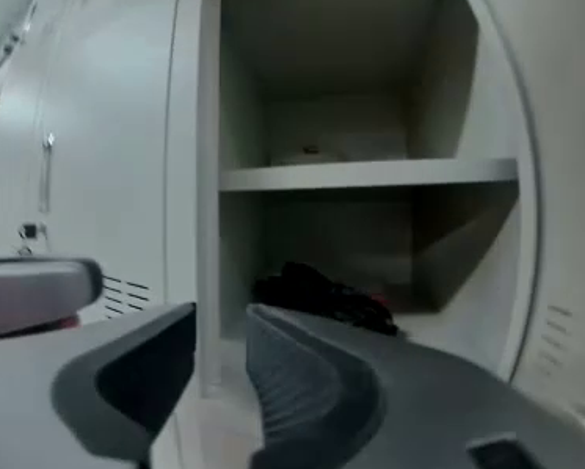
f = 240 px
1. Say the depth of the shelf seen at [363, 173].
20.6 centimeters
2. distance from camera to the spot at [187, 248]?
17.5 centimeters
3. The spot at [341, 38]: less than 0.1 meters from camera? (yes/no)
No
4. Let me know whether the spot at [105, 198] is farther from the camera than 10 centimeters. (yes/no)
Yes
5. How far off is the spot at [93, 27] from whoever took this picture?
16.4 centimeters
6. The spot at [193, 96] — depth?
15.8 centimeters
